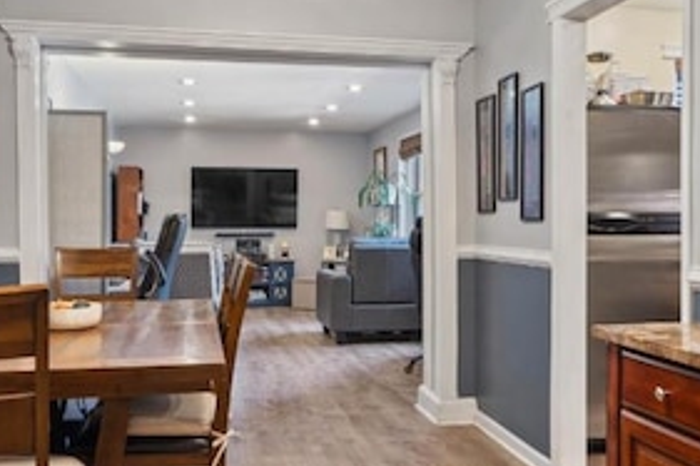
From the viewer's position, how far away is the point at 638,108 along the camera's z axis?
11.6 ft

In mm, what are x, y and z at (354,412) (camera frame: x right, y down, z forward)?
(33, 1046, 4510)

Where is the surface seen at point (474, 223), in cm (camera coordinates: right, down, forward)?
(70, -6, 431)

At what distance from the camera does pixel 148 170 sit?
10359 mm

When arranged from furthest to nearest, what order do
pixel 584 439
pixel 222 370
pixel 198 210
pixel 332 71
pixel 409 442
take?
pixel 198 210 → pixel 332 71 → pixel 409 442 → pixel 584 439 → pixel 222 370

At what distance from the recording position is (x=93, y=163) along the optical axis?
4.71 metres

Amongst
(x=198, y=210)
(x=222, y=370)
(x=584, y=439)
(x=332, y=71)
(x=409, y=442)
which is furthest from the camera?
(x=198, y=210)

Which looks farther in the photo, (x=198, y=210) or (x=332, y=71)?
(x=198, y=210)

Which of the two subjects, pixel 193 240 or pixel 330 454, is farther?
pixel 193 240

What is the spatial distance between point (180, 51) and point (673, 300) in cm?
277

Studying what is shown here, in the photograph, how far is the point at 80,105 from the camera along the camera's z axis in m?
7.20

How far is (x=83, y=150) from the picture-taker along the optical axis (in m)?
4.71

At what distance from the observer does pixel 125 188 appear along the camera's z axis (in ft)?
27.0

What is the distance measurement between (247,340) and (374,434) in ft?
10.9

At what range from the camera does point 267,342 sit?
7.04 metres

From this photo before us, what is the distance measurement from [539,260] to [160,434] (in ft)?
6.06

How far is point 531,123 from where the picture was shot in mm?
3528

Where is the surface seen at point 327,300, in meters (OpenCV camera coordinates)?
(-0.20, 0.62, 7.19)

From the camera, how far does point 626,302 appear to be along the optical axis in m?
3.47

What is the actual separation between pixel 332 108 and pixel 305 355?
10.9 feet

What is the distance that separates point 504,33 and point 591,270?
4.27 feet

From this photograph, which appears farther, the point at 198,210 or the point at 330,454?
the point at 198,210

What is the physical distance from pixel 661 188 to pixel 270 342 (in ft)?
14.0
